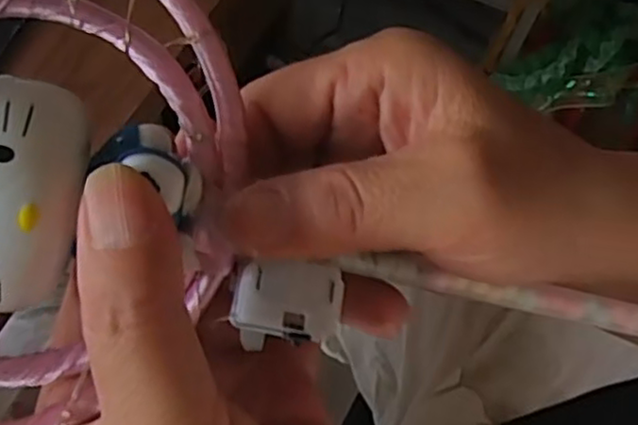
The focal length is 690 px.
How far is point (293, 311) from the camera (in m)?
0.165
